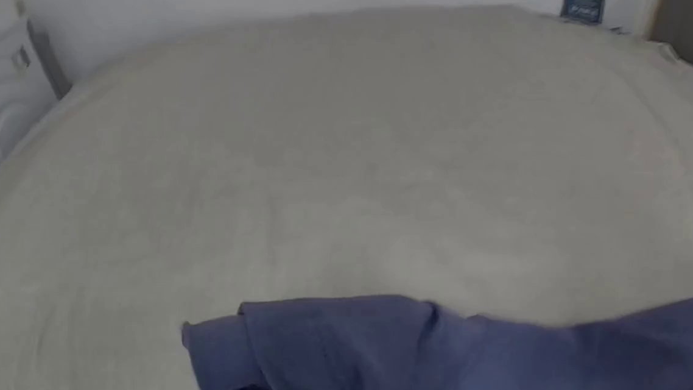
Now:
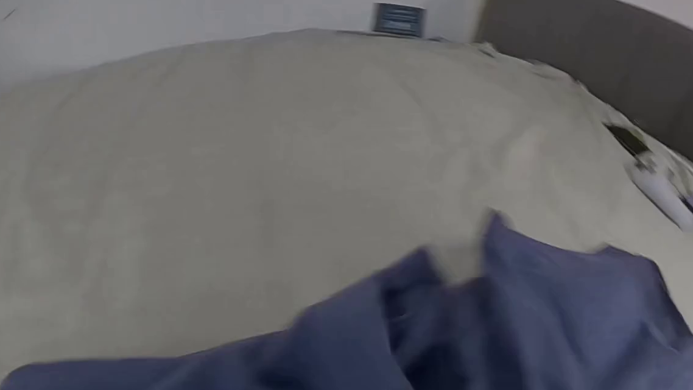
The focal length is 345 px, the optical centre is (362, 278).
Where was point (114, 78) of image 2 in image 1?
[378, 44]
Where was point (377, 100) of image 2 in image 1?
[640, 123]
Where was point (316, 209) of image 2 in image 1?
[659, 224]
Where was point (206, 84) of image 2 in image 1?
[502, 76]
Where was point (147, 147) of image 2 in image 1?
[519, 141]
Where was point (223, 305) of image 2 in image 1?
[647, 281]
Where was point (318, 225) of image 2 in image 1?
[664, 236]
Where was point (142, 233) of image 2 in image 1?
[579, 224]
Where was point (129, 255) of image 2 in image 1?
[581, 240]
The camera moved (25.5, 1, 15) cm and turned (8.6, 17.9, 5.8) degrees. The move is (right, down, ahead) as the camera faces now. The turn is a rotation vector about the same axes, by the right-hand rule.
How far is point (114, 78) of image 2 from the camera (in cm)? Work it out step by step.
Match in image 1: (378, 44)
Lens distortion: too large to triangulate
Depth by eye ≈ 44.9 cm
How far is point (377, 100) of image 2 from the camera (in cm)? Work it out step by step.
Match in image 1: (640, 123)
Lens distortion: too large to triangulate
Depth by eye ≈ 40.1 cm
